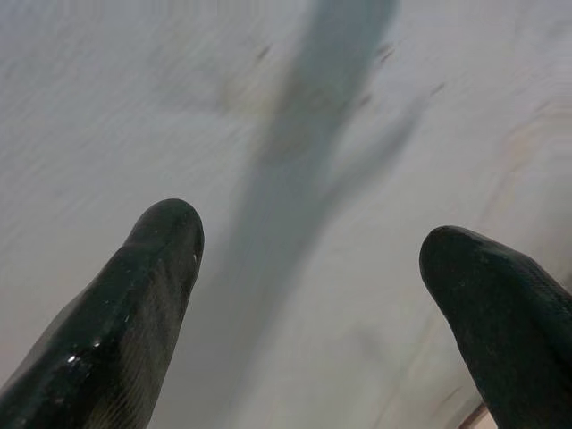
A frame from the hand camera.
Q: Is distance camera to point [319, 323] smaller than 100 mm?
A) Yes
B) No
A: B) No
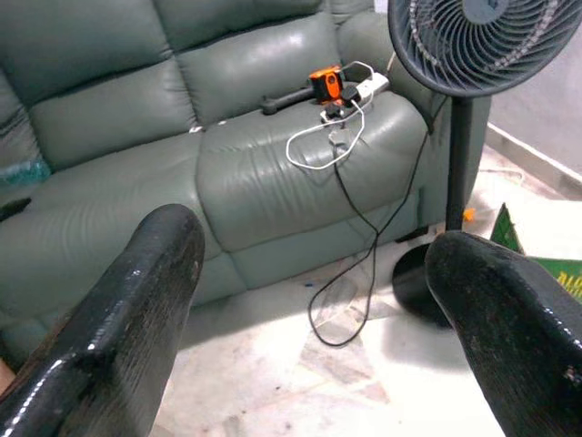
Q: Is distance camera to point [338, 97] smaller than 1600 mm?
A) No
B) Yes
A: B) Yes
